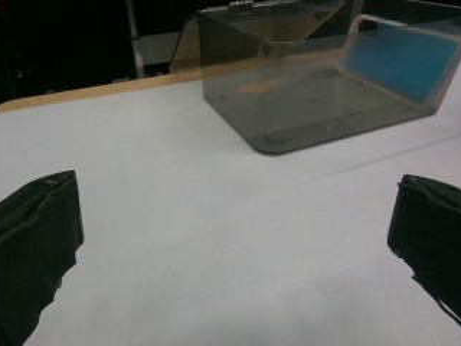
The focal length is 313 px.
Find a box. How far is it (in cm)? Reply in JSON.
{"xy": [334, 80], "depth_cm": 25.3}
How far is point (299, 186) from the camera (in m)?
0.245
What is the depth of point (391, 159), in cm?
27.0
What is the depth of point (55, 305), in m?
0.173
